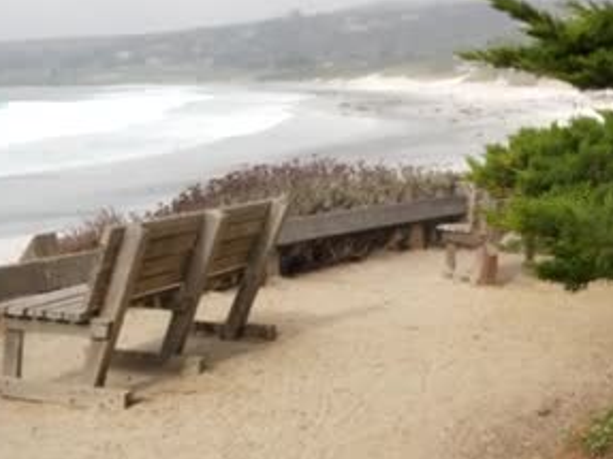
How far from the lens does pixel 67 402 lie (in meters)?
6.72

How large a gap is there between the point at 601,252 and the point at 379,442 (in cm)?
241

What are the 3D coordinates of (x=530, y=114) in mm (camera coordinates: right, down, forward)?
(8841, -4546, 46776)

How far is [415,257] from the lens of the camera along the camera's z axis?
11.9m

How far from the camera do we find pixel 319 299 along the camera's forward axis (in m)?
9.80

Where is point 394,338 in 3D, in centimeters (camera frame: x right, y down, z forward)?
(60, 74, 819)

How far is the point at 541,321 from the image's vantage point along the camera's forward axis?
8.62 metres

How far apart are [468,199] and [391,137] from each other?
82.1 feet

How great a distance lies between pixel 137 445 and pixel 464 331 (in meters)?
3.03

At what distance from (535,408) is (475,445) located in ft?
2.12

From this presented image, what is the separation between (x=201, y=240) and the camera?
289 inches

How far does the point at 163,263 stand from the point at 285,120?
41.5 metres

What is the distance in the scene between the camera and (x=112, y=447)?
5.98m

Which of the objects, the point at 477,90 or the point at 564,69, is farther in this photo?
the point at 477,90

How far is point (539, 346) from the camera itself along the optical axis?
306 inches

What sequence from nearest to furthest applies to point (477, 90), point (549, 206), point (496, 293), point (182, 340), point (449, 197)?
point (549, 206)
point (182, 340)
point (496, 293)
point (449, 197)
point (477, 90)

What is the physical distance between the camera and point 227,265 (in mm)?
7807

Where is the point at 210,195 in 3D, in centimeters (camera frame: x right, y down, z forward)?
(-101, -36, 1253)

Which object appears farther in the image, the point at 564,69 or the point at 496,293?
the point at 496,293

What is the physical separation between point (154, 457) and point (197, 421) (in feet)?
1.93

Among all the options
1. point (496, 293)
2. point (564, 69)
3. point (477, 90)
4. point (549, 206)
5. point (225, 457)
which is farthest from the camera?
point (477, 90)

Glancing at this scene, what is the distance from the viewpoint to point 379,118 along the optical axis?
48.5 m

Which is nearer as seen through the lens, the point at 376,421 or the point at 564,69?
the point at 564,69
